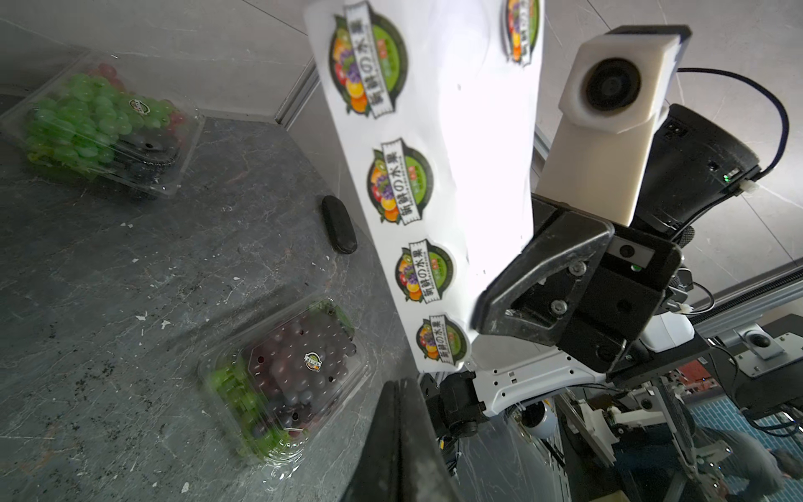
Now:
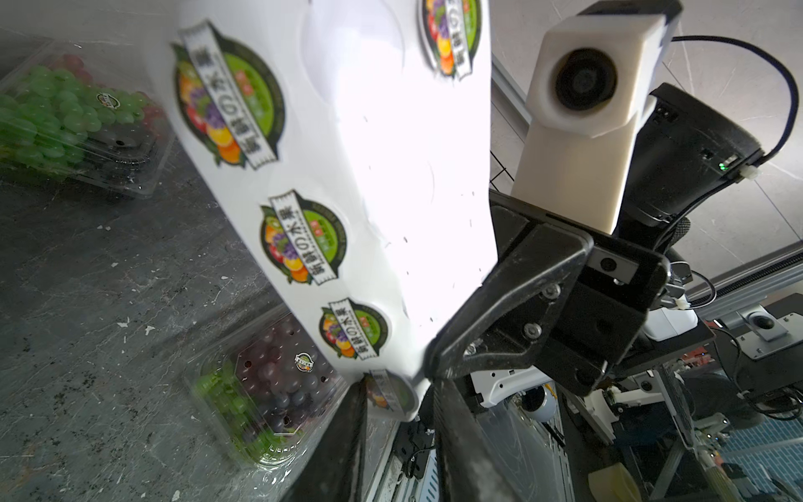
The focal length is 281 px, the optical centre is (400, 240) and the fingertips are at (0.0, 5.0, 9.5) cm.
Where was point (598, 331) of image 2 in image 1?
[618, 311]
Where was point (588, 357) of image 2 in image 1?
[609, 335]
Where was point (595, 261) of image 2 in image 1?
[615, 248]
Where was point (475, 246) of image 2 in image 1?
[514, 217]
